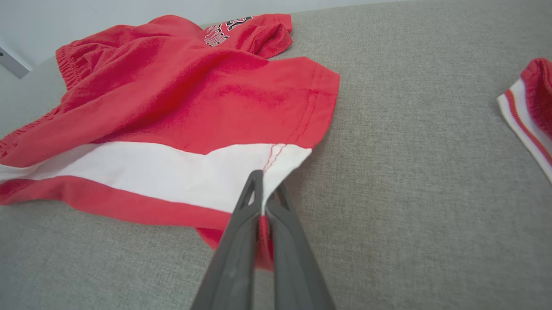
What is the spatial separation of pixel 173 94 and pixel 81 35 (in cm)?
71.0

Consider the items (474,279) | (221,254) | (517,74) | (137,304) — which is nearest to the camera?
(221,254)

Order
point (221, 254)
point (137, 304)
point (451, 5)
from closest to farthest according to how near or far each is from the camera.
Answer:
point (221, 254) → point (137, 304) → point (451, 5)

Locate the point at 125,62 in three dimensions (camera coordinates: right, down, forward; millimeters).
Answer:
(-139, -86, 197)

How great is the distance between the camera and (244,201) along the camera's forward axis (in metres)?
0.083

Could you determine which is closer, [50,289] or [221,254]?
[221,254]

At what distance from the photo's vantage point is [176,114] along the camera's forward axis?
0.568 feet

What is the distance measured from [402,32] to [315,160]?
156 mm

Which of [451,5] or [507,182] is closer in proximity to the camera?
[507,182]

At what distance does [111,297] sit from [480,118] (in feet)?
0.803

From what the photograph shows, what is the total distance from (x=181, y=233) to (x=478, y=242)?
0.154 m

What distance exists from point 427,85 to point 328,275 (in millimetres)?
140

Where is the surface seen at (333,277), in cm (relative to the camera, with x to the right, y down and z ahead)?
(2.7, 5.8, 10.6)

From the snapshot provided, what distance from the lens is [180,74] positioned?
16.5cm

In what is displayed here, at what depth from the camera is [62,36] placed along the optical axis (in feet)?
2.030

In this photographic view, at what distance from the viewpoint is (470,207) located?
0.353 ft

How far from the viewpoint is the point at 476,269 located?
95 millimetres

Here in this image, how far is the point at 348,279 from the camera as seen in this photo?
4.09 inches

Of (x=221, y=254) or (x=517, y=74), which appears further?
(x=517, y=74)

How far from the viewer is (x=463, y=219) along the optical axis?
10.6 centimetres

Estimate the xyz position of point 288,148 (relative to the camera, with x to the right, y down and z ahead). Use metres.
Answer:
(0.007, -0.004, 0.118)

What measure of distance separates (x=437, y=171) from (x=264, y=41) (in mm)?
180

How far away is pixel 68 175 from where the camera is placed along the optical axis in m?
0.160
